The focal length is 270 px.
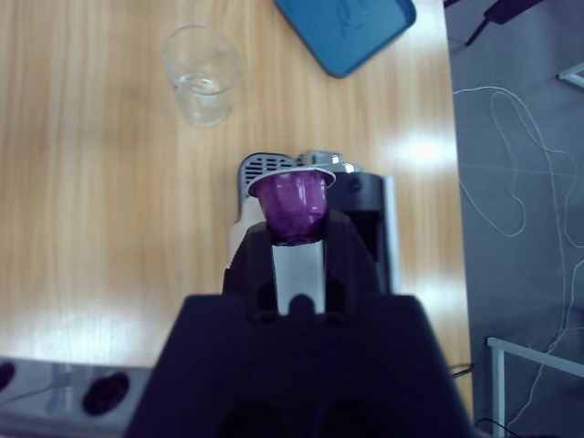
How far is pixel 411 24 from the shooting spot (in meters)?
0.464

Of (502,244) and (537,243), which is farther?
(537,243)

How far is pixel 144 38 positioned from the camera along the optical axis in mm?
323

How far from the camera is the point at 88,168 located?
0.972 feet

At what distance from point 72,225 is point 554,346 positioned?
2.610m

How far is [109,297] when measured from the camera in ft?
0.977

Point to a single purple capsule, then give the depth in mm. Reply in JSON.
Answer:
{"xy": [295, 203], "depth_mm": 105}

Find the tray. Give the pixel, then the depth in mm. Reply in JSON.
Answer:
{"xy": [348, 23], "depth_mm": 427}

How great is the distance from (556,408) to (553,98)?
222.6 cm

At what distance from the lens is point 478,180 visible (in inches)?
62.50

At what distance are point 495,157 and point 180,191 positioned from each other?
192.6cm

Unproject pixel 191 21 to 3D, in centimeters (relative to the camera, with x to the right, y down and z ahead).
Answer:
(-13.9, -27.0, 34.3)

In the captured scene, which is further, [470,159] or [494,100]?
[494,100]

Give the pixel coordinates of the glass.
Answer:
[203, 72]

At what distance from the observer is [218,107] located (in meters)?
0.322

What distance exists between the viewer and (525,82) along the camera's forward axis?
1806mm

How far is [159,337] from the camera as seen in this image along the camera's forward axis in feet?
1.030

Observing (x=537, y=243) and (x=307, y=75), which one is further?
(x=537, y=243)

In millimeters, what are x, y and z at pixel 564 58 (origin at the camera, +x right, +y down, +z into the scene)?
(2088, -1368, 2024)

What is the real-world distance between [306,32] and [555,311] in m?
2.394
